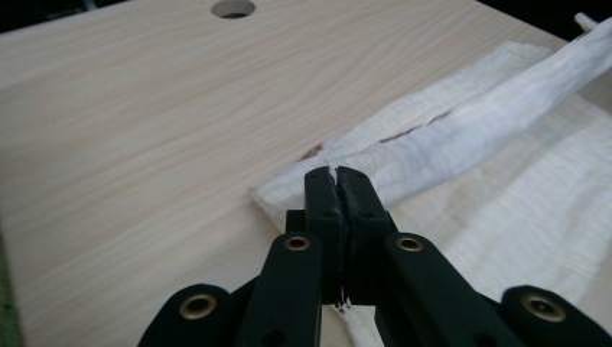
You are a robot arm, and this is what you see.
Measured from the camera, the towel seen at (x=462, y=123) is 18 centimeters away.
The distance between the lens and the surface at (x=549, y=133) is 25 centimeters.
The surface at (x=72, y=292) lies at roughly 17 centimeters from the camera.
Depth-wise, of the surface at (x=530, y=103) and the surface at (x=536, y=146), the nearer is the surface at (x=530, y=103).
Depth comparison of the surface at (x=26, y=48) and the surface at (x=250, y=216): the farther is the surface at (x=26, y=48).
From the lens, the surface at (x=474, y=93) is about 27 centimeters away.
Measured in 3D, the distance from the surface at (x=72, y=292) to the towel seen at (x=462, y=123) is 23 centimeters.
